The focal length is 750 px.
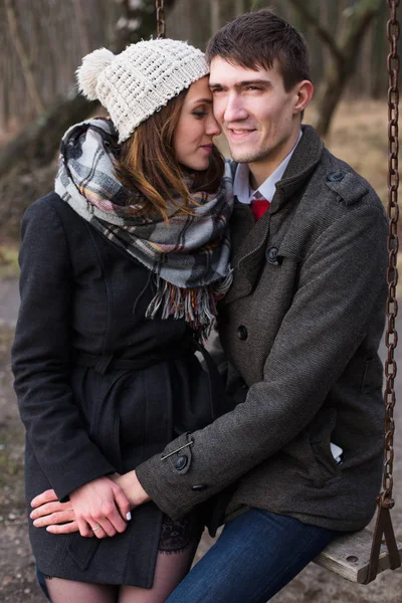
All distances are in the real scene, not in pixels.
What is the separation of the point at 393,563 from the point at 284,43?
150 centimetres

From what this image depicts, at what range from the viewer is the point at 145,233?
2.12 meters

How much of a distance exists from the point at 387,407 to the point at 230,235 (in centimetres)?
72

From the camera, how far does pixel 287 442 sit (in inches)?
82.4

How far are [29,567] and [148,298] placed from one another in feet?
5.74

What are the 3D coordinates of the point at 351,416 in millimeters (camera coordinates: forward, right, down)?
(2197, 443, 339)

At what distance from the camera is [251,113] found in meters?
2.14

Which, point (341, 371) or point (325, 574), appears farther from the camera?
point (325, 574)

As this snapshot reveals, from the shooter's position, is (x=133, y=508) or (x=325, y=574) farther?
(x=325, y=574)

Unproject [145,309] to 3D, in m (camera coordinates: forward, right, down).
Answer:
(2.17, -0.16, 0.02)

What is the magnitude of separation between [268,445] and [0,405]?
10.4ft

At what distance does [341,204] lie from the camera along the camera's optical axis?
6.66 ft

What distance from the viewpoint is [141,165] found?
2.14 m

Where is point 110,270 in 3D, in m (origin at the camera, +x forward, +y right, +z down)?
(2.15, -0.26, -0.09)

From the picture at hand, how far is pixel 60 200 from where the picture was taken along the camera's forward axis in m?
2.14

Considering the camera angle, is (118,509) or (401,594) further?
(401,594)

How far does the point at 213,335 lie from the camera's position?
3.02 metres

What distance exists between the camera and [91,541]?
6.91ft

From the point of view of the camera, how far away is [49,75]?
20844 millimetres

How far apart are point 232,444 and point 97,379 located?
45cm

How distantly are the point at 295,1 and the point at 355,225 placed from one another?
24.2 ft
